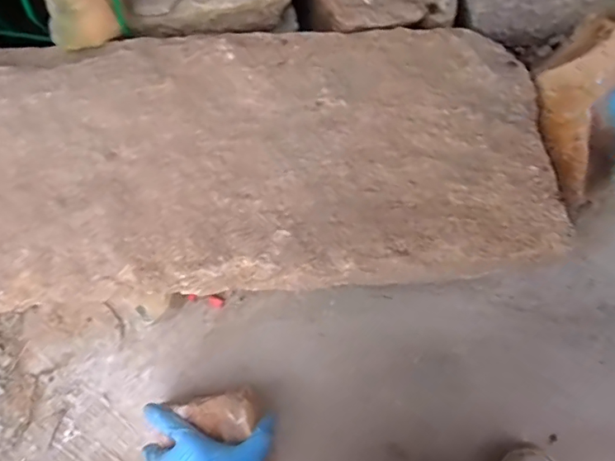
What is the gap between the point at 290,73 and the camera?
0.510m

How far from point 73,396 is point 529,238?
1.950ft

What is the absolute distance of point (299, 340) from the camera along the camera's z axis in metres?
0.596

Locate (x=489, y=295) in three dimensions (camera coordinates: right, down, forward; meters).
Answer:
(0.223, 0.081, 0.578)

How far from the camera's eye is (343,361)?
591 mm

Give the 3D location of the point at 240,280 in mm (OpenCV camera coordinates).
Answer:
(-66, 49, 450)

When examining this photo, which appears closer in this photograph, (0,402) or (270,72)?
(270,72)

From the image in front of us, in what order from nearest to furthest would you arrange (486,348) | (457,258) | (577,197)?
1. (457,258)
2. (577,197)
3. (486,348)

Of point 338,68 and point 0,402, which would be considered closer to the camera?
point 338,68

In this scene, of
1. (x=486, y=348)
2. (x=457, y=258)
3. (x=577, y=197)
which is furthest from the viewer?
(x=486, y=348)

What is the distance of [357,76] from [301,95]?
0.066 meters

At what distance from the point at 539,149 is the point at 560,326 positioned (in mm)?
217

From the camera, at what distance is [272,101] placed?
0.499 m

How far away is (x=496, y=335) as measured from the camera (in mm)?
566

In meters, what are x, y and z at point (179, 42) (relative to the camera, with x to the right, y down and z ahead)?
(-0.140, -0.204, 0.515)

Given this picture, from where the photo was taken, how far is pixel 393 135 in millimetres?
501

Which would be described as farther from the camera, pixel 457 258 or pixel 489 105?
pixel 489 105

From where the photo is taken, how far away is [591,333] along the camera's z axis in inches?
21.94

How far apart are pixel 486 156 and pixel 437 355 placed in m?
0.247

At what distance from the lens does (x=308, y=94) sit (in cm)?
50.6

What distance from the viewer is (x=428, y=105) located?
51.8 cm

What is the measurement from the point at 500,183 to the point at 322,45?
243mm

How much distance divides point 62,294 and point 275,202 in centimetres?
22.6
